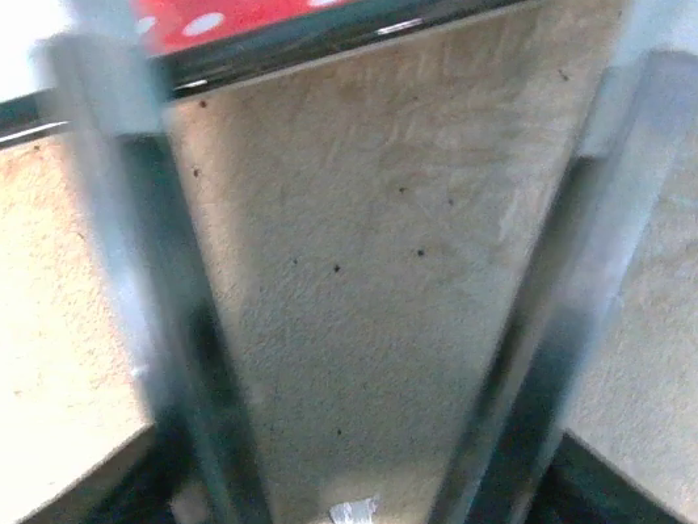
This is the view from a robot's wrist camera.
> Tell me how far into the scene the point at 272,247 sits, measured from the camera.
Estimated at 0.09 m.
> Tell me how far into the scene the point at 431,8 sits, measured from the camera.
Estimated at 0.07 m.
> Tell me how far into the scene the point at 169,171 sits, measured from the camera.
Estimated at 0.09 m.
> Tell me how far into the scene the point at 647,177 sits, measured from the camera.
Estimated at 0.09 m.
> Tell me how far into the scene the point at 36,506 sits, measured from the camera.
Estimated at 0.10 m.
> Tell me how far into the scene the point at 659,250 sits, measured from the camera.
Estimated at 0.09 m.
